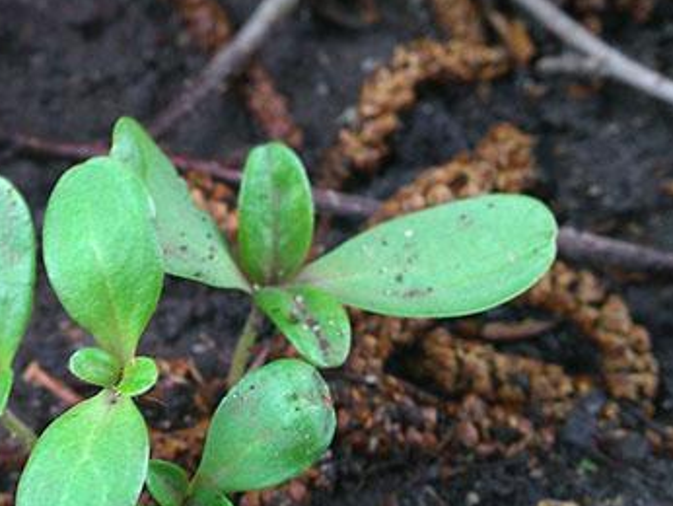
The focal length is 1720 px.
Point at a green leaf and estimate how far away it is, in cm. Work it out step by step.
Position in the image: (442, 259)
Edge pixels: (298, 281), (557, 234)
Size in pixels = √((557 - 298)² + (281 - 234)²) = 263 px
True size ≈ 3.0 cm
Depth = focal length · true size / size in pixels = 1720 · 3.0 / 263 = 19.6 cm
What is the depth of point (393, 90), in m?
0.257
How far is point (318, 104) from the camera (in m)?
0.261
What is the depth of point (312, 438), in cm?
18.2
